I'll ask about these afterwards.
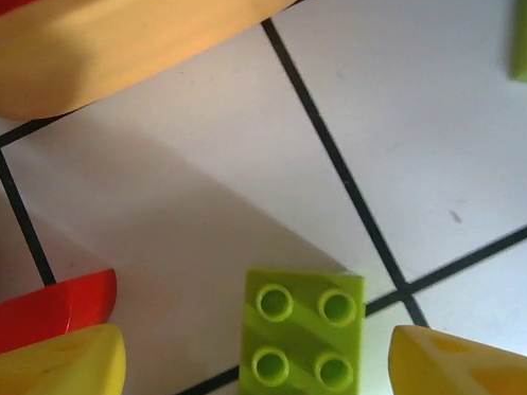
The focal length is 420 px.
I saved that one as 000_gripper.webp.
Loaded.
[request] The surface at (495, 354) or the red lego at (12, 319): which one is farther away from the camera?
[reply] red lego at (12, 319)
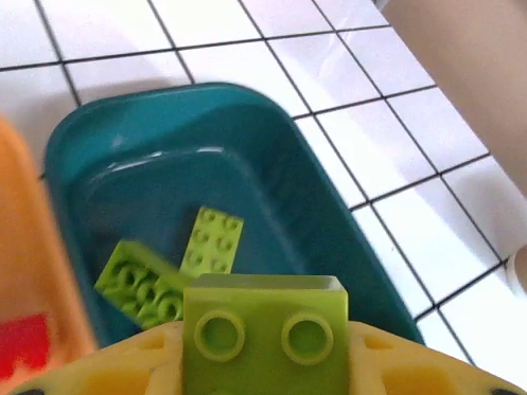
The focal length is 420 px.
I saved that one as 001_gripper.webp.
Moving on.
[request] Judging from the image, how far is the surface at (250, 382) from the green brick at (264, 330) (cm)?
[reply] 0.9
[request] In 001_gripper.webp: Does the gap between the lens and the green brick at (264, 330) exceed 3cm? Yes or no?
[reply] yes
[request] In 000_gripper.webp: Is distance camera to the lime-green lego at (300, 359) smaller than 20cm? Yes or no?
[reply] yes
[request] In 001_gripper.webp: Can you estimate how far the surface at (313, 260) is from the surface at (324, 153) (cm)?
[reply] 11.7
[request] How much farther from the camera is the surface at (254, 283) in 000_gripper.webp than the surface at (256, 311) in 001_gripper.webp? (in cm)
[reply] 4.0
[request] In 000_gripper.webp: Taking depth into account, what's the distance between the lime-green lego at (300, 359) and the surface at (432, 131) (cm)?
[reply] 8.0
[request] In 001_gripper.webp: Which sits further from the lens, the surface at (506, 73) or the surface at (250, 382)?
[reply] surface at (506, 73)
